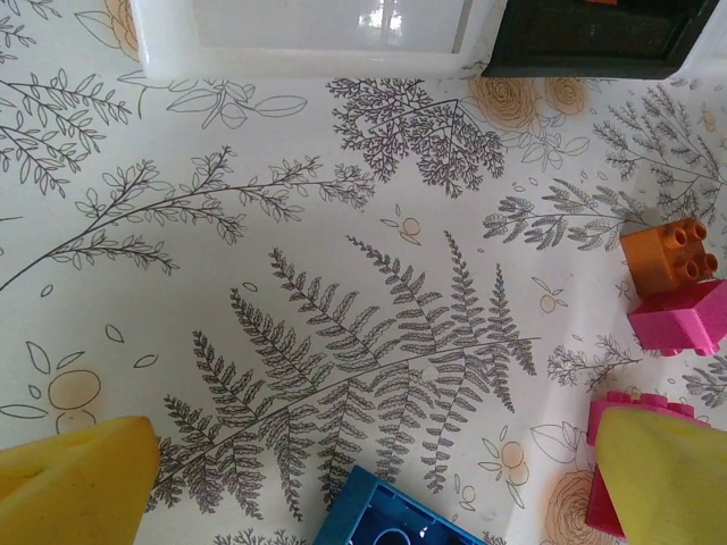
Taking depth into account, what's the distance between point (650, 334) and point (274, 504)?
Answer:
184 mm
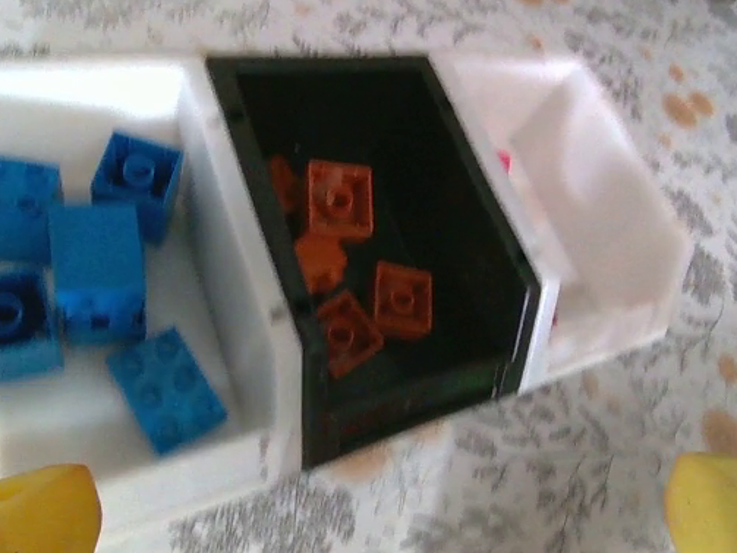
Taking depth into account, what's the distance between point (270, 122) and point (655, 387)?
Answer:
293 mm
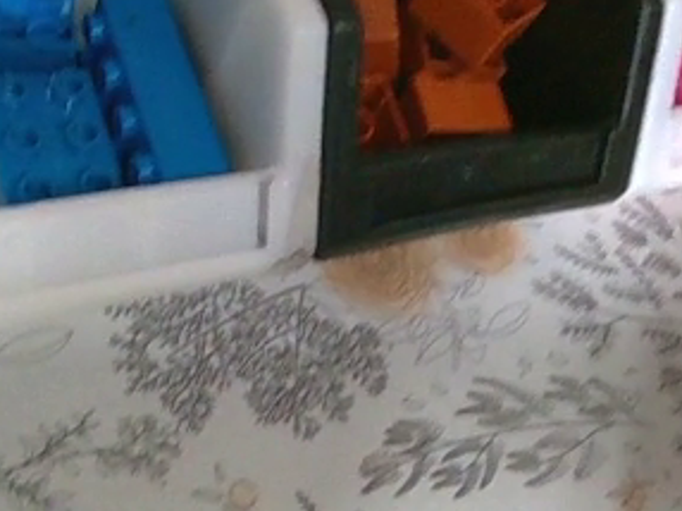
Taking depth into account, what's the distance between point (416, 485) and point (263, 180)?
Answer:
100 mm
